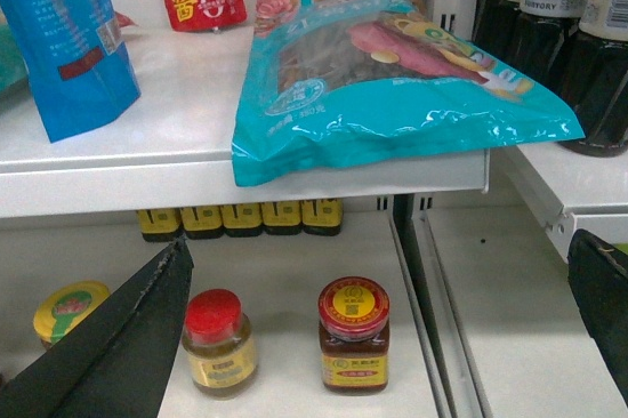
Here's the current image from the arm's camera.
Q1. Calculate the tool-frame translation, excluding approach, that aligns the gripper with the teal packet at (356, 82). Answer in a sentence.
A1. The gripper should go 0.6 cm to the right and 3.7 cm down.

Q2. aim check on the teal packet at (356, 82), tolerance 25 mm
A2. No.

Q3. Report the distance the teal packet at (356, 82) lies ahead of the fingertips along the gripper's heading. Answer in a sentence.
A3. The forward distance from the fingertips along the approach axis to the teal packet at (356, 82) is 20.2 cm.

